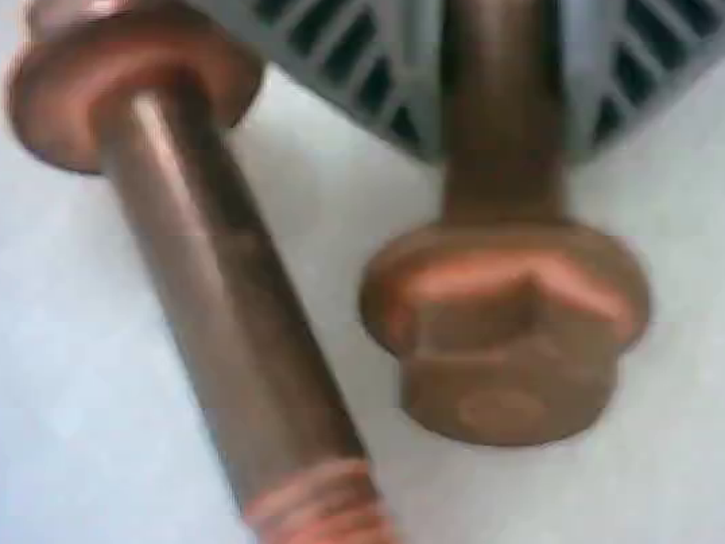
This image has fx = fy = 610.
Would the spot at [344, 290] be more than 0.09m from the camera in this shot?
A) No
B) Yes
B

what is distance of the spot at [349, 264] to the camera
A) 0.141m
B) 0.290m
A

What distance separates the spot at [347, 287] from the camera?
A) 0.143m
B) 0.221m
A

